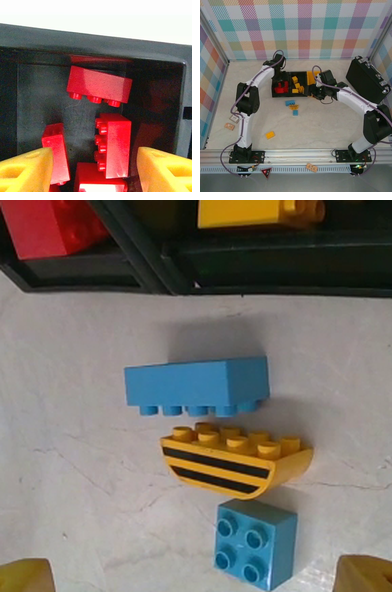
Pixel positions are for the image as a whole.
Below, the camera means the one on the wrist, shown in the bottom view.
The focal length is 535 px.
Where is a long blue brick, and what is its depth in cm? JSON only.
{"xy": [199, 386], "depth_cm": 23.2}
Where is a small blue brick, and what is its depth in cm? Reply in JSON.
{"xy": [257, 542], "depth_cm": 23.5}
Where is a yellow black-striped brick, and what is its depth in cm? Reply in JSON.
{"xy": [233, 458], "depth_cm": 22.4}
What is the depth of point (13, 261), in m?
0.294
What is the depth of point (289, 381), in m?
0.238
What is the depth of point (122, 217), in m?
0.203
